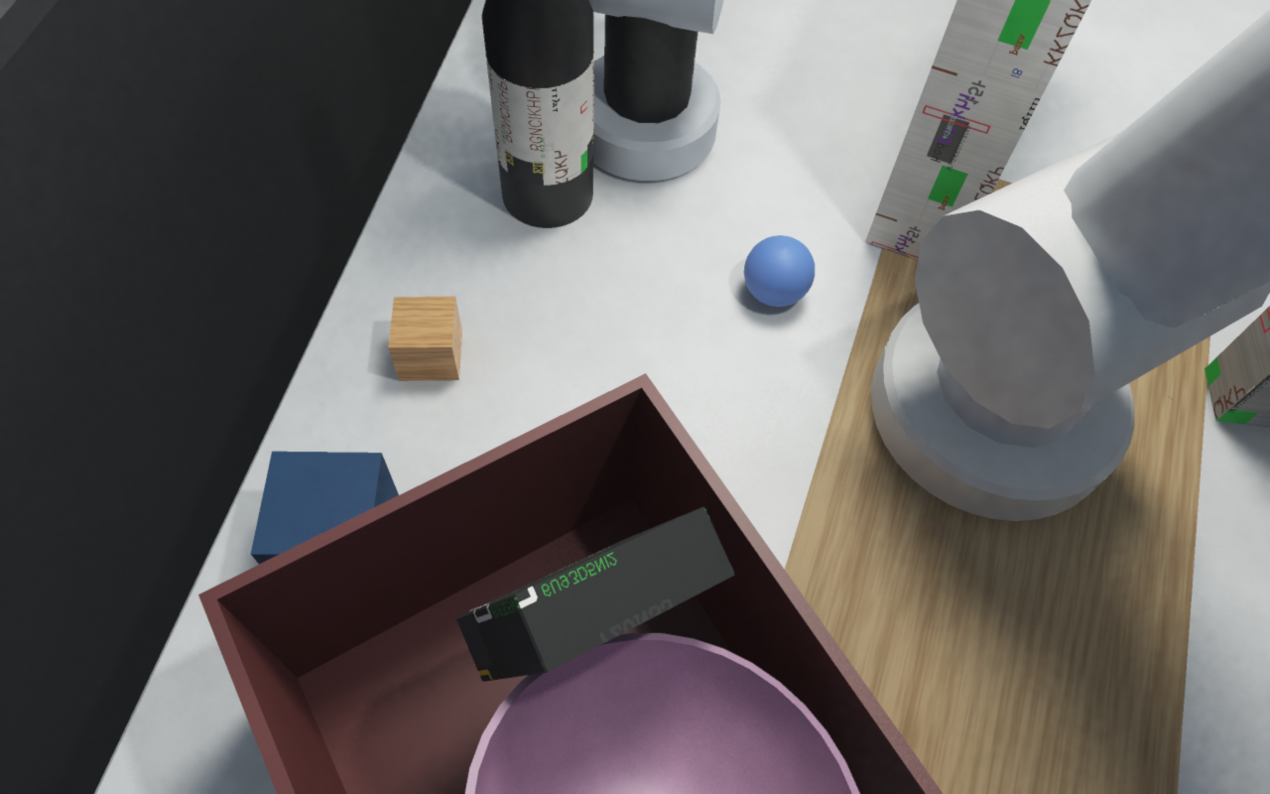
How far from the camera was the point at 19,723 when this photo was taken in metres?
0.589

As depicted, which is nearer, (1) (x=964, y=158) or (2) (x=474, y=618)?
(2) (x=474, y=618)

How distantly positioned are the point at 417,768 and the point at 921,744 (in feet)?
0.788

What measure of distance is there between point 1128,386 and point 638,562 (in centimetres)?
34.1

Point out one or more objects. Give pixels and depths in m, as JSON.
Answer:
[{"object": "box", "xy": [594, 598], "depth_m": 0.330}, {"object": "ball", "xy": [779, 270], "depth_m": 0.562}]

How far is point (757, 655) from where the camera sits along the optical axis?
0.446 m

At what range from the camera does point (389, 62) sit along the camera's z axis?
3.073ft

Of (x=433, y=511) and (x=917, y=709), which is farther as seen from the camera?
(x=917, y=709)

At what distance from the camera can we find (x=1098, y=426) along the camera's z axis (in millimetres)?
520

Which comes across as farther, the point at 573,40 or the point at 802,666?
the point at 573,40

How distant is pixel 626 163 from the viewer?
62.8 centimetres

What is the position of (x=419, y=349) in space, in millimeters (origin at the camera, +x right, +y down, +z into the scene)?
(-119, -26, 531)

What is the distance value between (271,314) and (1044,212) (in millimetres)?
622

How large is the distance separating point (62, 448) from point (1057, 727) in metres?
0.573

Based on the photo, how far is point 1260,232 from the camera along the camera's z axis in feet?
1.079

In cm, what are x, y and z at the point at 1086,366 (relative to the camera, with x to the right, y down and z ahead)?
(18.5, -1.2, 39.4)

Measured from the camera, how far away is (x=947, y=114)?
52.1 centimetres

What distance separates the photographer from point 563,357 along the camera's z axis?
571 millimetres
